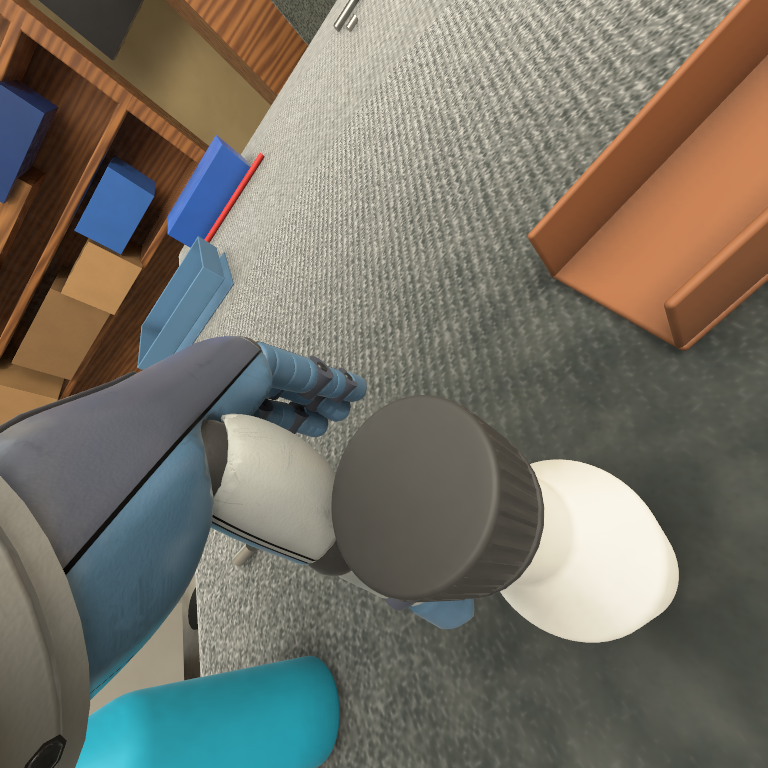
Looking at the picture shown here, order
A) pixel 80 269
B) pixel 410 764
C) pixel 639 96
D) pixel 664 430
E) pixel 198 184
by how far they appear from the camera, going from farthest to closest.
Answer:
pixel 80 269
pixel 198 184
pixel 639 96
pixel 410 764
pixel 664 430

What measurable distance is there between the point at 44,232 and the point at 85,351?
36.70 inches

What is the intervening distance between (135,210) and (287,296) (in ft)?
8.870

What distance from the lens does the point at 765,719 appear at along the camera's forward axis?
16.5 centimetres

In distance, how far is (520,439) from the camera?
28.3 cm

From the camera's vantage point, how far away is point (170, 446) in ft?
0.211

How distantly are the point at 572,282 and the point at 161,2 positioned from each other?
439.3 cm

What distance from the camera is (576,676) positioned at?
0.699ft

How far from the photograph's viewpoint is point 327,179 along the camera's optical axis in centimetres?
70.1

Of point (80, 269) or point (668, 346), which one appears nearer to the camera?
point (668, 346)

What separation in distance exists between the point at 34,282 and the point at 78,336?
1.514 feet

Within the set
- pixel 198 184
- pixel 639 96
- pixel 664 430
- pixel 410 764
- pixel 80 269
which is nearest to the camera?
pixel 664 430

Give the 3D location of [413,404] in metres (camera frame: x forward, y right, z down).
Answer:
(0.072, 0.006, 0.004)

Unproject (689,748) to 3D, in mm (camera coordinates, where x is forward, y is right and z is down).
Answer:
(177, 146, 174)

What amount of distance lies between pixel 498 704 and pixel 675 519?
0.158m

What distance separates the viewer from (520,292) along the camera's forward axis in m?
0.329

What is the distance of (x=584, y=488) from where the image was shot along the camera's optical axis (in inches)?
4.67

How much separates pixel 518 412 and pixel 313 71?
119.3 centimetres

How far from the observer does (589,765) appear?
19.7cm

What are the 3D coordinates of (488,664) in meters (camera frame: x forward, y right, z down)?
(0.245, 0.069, 0.186)

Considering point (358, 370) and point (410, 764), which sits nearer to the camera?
point (410, 764)

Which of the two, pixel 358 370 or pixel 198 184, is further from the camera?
pixel 198 184

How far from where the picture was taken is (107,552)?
50 mm
